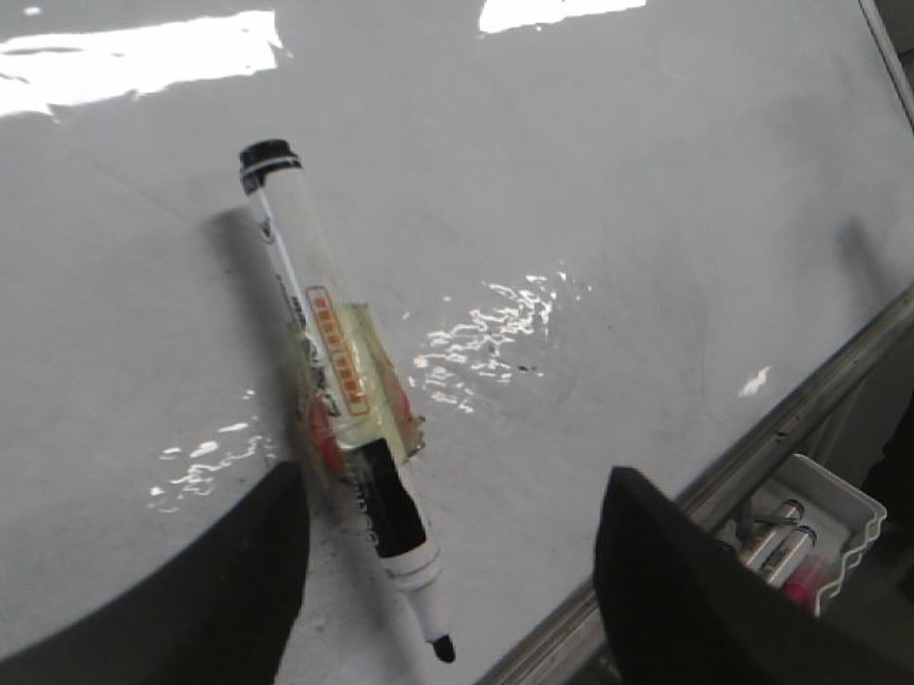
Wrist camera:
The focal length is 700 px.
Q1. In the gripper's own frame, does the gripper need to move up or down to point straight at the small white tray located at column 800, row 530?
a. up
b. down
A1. b.

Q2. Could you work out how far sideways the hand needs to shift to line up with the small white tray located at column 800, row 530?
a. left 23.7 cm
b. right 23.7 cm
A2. b.

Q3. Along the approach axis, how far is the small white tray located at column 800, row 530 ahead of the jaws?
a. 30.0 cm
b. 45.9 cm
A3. a.

